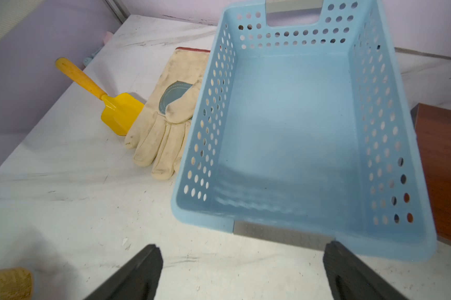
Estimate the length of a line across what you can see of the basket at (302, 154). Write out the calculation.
Actual span ≈ 21.5 cm
Opposite edges: (198, 98), (415, 134)
Apparent span = sqrt((415 - 198)^2 + (134 - 98)^2) = 220 px
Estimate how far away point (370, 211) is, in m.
0.195
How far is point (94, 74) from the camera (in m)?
0.406
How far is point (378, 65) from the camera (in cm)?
20.2
